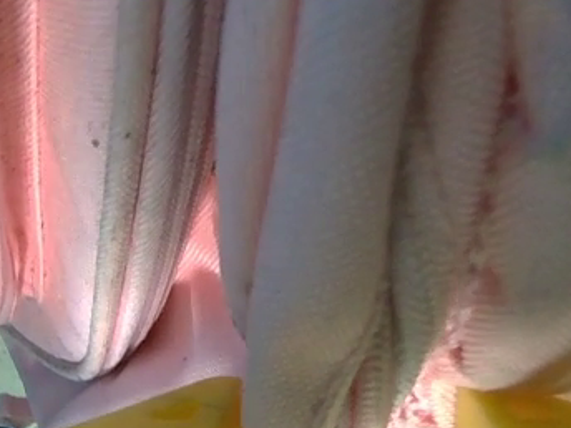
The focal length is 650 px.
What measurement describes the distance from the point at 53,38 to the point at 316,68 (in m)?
0.048

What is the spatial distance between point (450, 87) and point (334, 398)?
0.124 ft

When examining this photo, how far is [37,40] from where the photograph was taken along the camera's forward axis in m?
0.097

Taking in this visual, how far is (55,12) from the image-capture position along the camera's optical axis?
3.60 inches

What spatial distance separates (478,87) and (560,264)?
21 millimetres

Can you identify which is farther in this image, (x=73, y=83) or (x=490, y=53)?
(x=73, y=83)

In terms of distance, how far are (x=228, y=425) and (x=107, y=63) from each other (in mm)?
49

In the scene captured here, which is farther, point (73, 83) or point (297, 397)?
point (73, 83)

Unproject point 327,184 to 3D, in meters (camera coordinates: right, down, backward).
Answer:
(0.004, -0.003, -0.066)

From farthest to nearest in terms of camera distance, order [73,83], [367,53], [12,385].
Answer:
[12,385]
[73,83]
[367,53]

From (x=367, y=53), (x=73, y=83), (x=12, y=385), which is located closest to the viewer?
(x=367, y=53)

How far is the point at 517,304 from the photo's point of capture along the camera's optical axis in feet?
0.237

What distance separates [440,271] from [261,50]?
31mm

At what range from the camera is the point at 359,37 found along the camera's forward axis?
0.061m

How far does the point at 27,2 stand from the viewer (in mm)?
93

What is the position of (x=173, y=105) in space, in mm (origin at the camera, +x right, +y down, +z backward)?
(-15, -15, -89)

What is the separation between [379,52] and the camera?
0.201 ft

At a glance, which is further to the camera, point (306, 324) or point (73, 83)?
point (73, 83)

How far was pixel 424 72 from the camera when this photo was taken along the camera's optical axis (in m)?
0.065

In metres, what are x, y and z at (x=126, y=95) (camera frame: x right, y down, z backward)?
(-0.021, -0.016, -0.088)

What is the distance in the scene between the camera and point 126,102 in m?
0.089

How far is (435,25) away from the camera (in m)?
0.063
